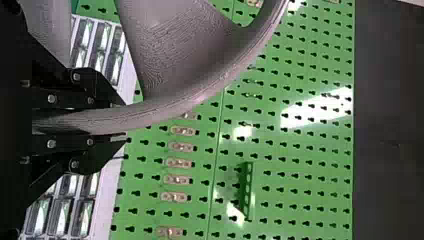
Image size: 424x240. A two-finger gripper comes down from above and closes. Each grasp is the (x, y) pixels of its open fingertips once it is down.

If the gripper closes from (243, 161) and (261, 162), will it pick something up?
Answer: No

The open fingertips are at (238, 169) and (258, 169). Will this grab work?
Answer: No

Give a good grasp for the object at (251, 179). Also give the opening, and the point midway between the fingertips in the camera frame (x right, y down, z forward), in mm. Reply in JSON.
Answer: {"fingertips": [[238, 187], [259, 191]], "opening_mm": 67, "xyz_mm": [108, 202, 646]}

